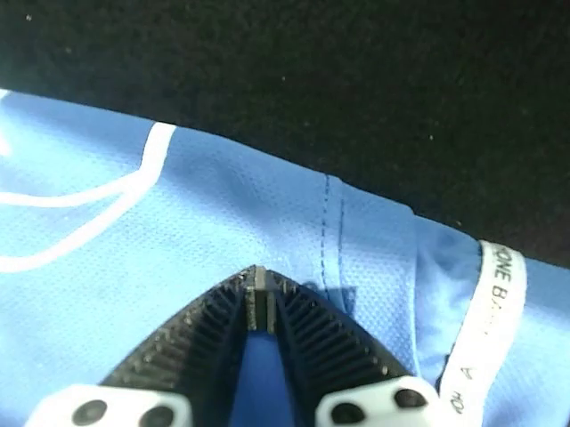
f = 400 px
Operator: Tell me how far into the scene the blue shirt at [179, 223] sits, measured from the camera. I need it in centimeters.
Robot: 12.3cm
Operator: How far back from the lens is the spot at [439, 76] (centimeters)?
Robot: 12.5cm
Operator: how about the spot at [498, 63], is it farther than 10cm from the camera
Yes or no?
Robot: Yes
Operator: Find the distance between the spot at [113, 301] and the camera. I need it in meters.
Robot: 0.125m
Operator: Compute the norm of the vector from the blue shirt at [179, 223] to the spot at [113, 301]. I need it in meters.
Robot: 0.032m
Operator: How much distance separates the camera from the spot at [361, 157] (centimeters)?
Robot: 13.2cm
